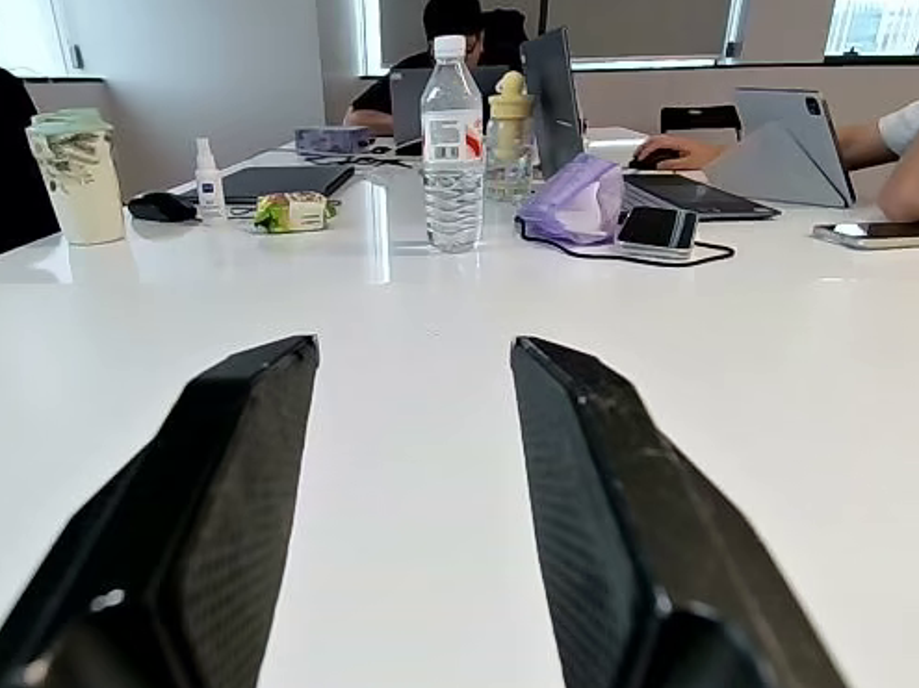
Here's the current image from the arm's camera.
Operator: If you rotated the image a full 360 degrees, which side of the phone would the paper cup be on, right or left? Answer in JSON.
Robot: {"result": "left"}
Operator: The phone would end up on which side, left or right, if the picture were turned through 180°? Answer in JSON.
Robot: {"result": "left"}
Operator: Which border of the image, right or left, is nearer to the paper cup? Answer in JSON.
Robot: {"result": "left"}
